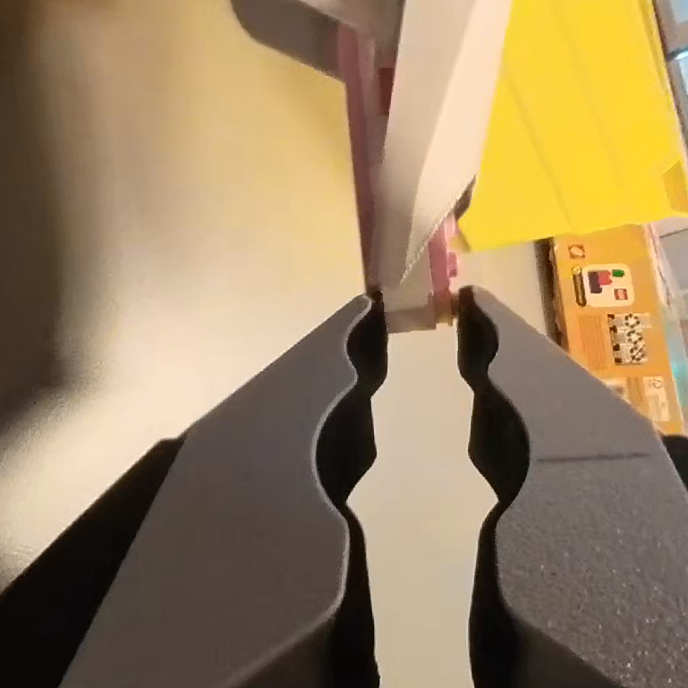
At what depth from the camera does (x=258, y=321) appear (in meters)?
0.19

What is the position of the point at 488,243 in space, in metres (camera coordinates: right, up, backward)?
(0.072, 0.047, -0.337)

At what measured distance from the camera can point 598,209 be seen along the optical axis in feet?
0.99

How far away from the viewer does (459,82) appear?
0.11 metres

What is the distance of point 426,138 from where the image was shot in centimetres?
11.2

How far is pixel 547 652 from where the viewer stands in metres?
0.07

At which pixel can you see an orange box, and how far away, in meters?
(618,340), 0.418 meters

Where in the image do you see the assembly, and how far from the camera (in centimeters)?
(419, 314), 13.5 centimeters

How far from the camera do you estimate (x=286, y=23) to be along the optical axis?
0.512ft

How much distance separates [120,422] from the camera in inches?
5.63

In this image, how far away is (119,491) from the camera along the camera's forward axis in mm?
90
